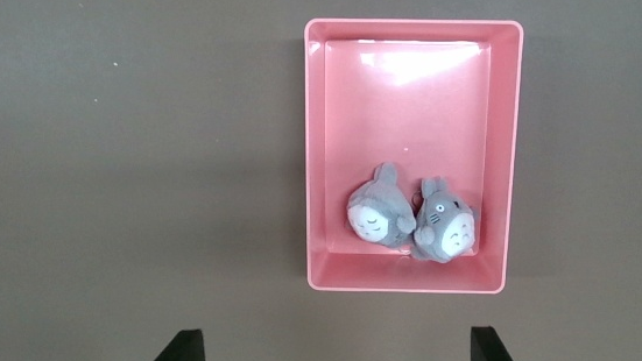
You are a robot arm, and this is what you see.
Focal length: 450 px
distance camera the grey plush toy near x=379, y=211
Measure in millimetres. 559
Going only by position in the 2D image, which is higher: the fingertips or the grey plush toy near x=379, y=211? the grey plush toy near x=379, y=211
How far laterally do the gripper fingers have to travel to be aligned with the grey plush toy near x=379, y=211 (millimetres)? right: 29
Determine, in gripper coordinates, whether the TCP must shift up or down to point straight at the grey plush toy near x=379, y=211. down
